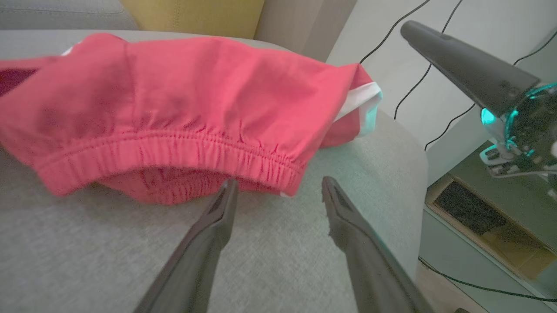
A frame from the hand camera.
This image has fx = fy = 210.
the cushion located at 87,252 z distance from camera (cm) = 10
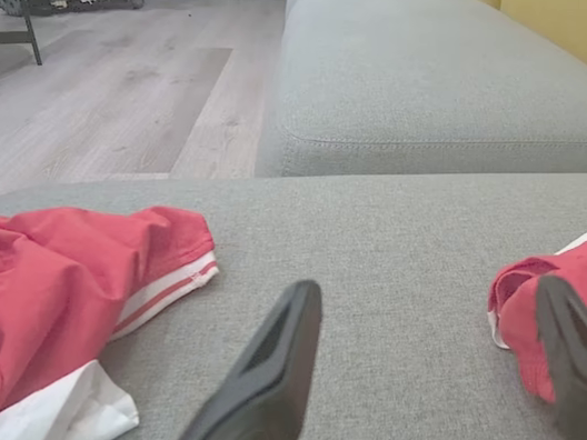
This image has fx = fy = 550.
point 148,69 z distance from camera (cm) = 215
